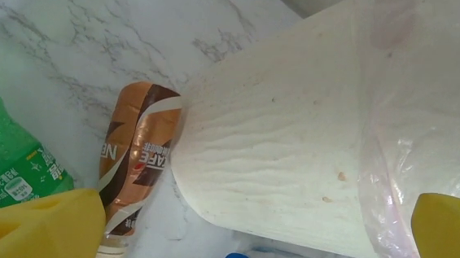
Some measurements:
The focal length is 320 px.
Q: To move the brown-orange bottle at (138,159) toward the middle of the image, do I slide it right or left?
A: Right
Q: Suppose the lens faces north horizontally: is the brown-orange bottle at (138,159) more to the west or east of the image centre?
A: West
